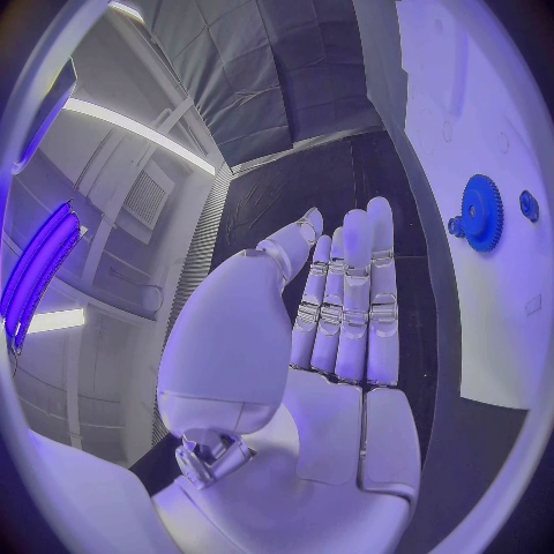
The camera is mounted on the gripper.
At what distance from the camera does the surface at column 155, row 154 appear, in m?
The surface at column 155, row 154 sits about 1.458 meters away.
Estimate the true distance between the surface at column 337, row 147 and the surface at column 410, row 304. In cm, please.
About 94.9 centimeters, straight-line.
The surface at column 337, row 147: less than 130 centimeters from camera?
Yep.
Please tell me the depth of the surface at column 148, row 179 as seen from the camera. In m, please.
I'd estimate 1.425 meters.
